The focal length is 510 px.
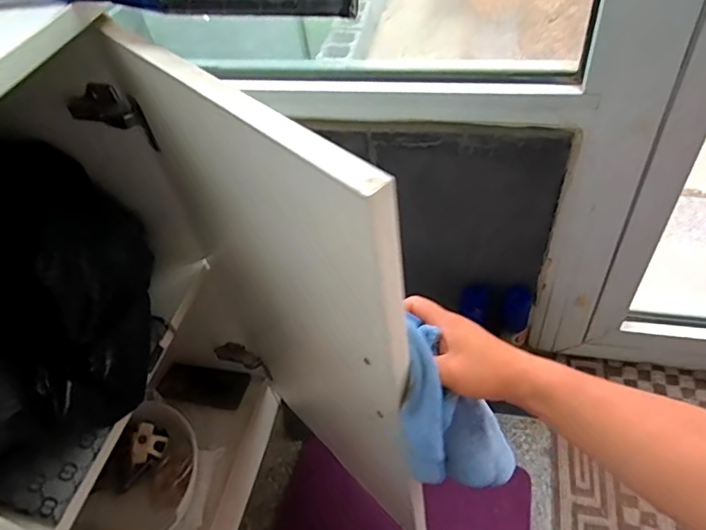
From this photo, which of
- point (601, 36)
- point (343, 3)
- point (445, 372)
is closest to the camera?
point (343, 3)

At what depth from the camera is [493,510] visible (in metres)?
0.845

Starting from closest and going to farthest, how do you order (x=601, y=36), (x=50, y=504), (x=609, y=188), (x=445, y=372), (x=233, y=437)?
(x=445, y=372), (x=50, y=504), (x=601, y=36), (x=609, y=188), (x=233, y=437)

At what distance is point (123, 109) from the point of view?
20.97 inches

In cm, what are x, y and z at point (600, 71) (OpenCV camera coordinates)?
(29.8, -23.3, 61.0)

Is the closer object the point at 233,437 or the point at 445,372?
the point at 445,372

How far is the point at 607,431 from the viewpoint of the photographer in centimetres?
38.5

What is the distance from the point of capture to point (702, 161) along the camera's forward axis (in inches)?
61.12

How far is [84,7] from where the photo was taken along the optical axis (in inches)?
16.77

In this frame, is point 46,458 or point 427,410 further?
point 46,458

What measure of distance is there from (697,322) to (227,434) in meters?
0.857

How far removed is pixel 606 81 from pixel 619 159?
0.421 feet

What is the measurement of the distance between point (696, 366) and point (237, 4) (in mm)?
985

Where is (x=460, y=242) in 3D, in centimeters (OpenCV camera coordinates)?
(18.7, -3.8, 88.0)

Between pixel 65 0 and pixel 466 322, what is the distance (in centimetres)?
42.5

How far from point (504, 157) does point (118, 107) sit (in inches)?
19.05

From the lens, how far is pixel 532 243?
823 mm

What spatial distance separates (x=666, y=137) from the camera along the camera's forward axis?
65.2 centimetres

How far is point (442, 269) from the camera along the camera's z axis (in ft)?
3.066

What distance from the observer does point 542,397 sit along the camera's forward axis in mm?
407

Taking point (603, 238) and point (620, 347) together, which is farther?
point (620, 347)

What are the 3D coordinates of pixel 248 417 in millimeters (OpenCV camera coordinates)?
(-183, 268, 907)

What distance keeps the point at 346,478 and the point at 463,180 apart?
52.9 centimetres
